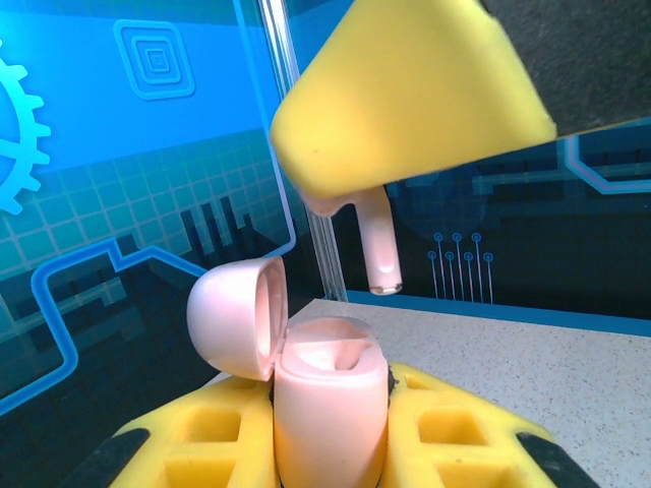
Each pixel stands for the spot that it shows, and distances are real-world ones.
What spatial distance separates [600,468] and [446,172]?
487 millimetres

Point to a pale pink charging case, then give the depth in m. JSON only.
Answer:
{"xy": [327, 407], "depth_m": 0.060}

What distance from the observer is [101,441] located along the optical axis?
555 millimetres

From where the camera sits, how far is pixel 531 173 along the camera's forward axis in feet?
2.096

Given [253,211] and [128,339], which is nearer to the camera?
[128,339]

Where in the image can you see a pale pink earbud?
[378,244]

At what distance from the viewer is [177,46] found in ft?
2.130

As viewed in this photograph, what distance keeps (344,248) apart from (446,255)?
0.794 ft

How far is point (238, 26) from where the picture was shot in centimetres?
74.7

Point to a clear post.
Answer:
(324,253)

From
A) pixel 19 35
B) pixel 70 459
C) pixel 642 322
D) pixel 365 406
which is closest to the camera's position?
pixel 365 406

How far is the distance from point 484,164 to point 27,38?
2.239 feet

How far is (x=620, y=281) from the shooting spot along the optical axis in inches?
24.32

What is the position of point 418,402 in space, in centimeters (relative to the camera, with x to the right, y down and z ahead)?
(1.6, 2.8, 6.9)

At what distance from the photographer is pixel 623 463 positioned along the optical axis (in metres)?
0.399

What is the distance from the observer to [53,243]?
513 millimetres

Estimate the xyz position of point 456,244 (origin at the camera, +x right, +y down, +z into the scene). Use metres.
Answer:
(0.251, 0.002, 0.759)

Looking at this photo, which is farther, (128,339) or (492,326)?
(492,326)

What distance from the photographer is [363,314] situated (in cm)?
81.2

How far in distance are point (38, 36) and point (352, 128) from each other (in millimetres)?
625
